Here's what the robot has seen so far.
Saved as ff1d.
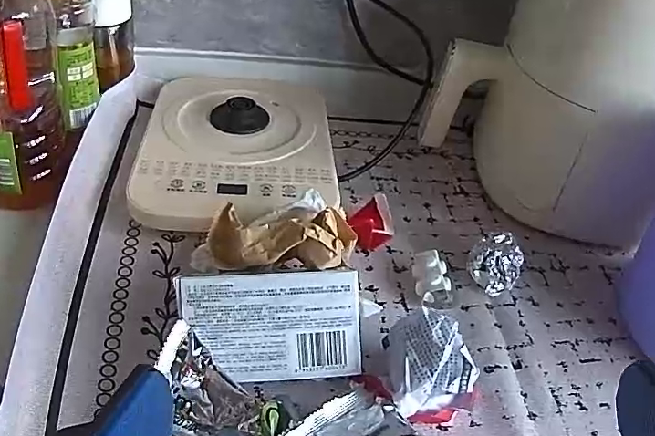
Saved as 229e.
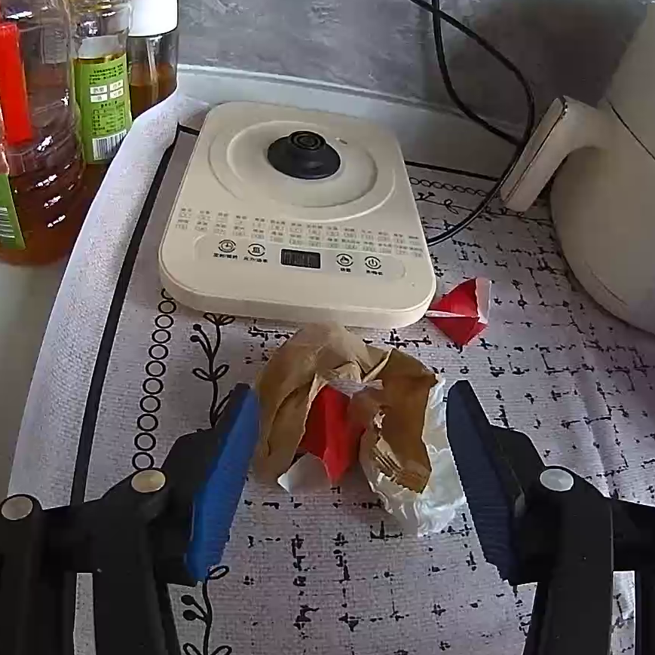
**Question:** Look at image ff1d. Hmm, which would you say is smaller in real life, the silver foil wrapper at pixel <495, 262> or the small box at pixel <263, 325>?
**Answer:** The silver foil wrapper

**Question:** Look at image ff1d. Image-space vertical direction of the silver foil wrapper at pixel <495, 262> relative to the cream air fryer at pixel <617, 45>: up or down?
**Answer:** Down

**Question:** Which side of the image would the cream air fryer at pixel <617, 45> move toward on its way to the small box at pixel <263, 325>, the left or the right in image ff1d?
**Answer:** Left

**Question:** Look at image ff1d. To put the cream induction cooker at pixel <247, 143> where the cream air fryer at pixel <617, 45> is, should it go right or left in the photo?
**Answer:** Right

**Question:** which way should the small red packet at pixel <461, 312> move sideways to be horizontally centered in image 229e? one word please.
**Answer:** Left

